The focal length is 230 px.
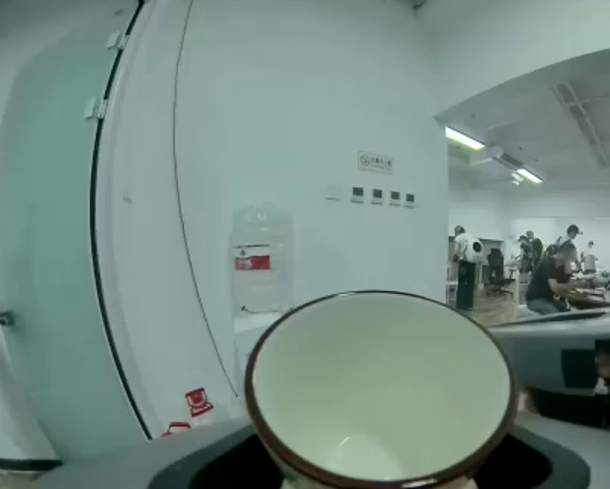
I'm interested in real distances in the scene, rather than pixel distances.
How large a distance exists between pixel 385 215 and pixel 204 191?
1.045 m

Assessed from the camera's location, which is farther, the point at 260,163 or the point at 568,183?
the point at 568,183

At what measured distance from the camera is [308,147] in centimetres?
131.3

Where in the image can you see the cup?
(381, 396)

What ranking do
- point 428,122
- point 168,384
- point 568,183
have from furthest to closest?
point 568,183
point 428,122
point 168,384

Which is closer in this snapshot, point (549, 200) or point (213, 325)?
point (213, 325)

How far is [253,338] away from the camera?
927 mm

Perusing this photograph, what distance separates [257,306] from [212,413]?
604 millimetres

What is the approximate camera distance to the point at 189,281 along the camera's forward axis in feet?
3.661

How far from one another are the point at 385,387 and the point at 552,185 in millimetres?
7141

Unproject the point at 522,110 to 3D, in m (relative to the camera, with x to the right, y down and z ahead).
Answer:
(3.486, -2.662, 2.731)

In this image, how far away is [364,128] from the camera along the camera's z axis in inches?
55.80

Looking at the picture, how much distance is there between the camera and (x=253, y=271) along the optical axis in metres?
0.988

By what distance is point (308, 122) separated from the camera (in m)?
1.315

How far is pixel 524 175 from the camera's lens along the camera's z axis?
12.603ft

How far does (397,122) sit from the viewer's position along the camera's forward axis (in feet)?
4.899

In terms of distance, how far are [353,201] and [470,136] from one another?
337.2 cm

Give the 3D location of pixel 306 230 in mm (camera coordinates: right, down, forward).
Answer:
(7, -76, 1305)
